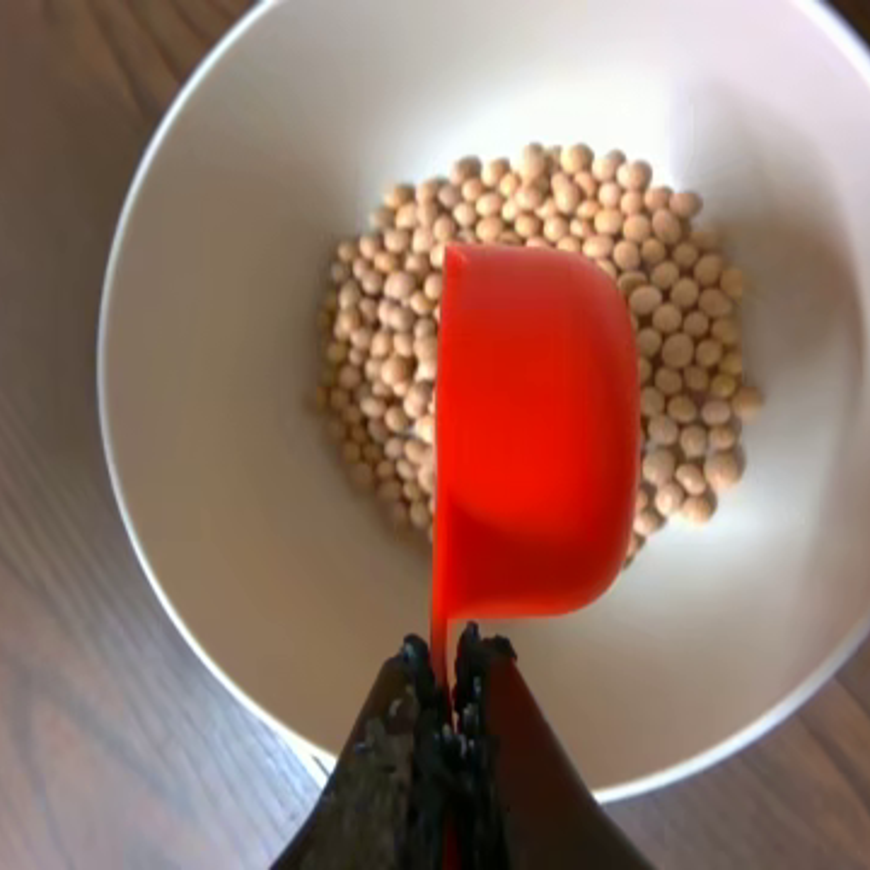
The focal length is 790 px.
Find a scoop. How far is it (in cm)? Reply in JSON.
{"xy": [537, 341], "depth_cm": 9.9}
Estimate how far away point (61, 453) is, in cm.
32.1
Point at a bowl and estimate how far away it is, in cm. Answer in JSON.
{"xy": [332, 107], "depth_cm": 18.5}
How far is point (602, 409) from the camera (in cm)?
9.9
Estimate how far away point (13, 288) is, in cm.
33.0
